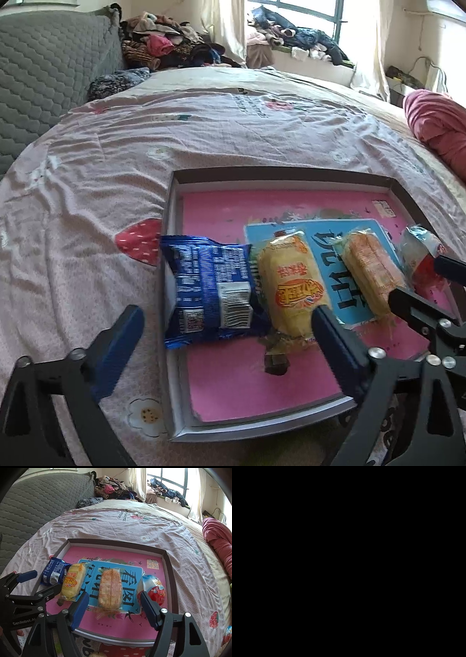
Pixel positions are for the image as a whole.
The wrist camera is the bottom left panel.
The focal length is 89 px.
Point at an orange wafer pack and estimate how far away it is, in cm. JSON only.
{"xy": [110, 588], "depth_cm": 15.0}
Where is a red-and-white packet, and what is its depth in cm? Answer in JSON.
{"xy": [154, 589], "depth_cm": 12.2}
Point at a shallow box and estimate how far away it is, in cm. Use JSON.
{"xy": [168, 567], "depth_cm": 19.5}
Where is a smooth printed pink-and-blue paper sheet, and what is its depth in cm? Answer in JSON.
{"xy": [130, 622], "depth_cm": 13.7}
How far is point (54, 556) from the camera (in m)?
0.202
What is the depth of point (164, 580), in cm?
18.8
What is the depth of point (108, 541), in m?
0.240
